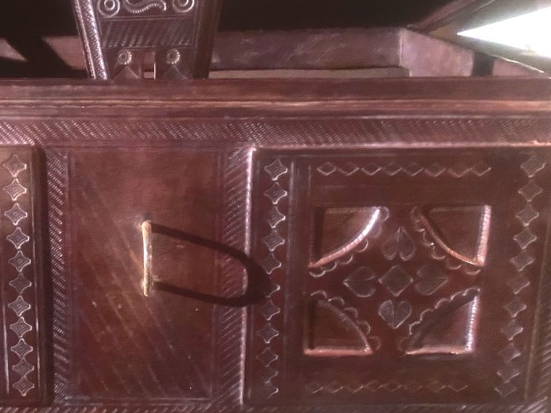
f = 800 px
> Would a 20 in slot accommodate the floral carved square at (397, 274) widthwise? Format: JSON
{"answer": true}
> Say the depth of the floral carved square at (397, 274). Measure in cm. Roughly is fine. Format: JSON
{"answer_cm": 56}
